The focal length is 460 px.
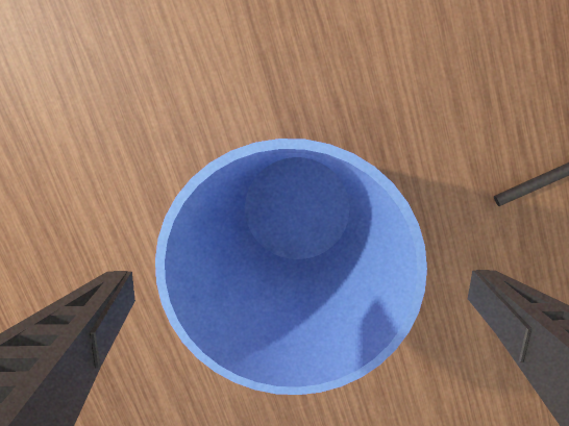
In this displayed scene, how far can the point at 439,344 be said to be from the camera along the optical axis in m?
0.257

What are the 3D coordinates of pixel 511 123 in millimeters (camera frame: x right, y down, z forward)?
(112, -44, 228)

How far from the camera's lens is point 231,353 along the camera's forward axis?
0.163 metres

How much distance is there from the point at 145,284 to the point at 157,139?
81 millimetres

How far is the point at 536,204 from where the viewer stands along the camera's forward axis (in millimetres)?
236

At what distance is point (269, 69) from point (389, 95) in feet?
0.198

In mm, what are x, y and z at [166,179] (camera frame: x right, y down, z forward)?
(-62, -17, 243)

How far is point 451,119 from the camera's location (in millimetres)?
229

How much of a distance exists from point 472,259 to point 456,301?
0.025 meters

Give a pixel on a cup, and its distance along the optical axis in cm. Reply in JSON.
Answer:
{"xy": [291, 267], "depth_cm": 23.7}

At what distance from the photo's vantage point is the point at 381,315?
0.535 feet

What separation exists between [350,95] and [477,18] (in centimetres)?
6.8

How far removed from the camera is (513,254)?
0.796ft

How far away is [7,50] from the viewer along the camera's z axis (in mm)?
232

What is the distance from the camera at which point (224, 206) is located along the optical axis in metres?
0.202
